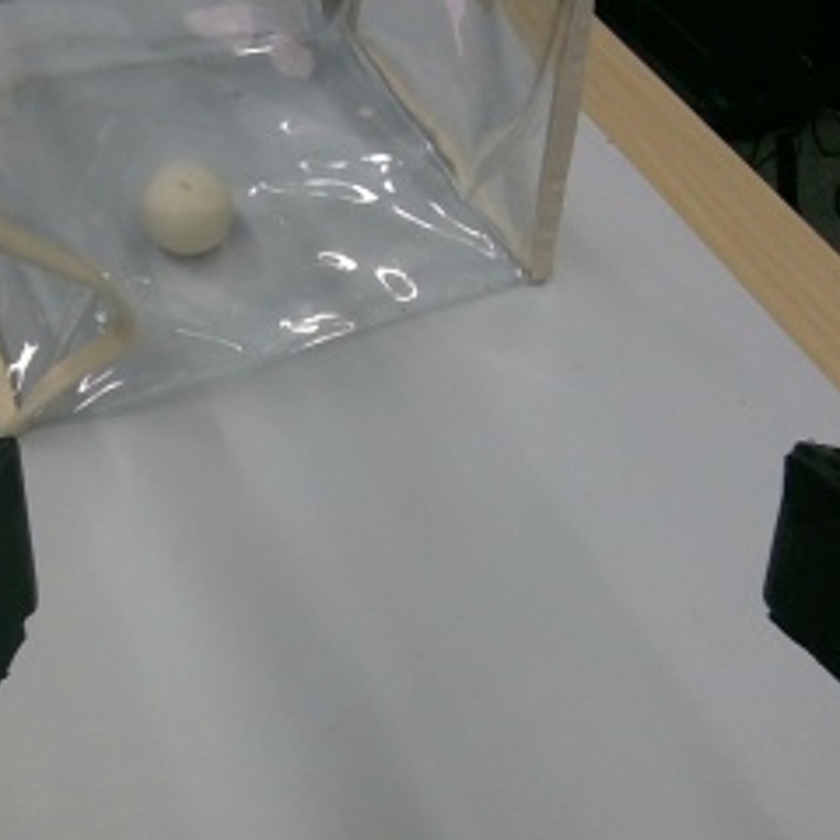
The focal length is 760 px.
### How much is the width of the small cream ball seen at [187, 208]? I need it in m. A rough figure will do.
0.04m

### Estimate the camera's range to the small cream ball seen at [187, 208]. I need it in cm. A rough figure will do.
32cm

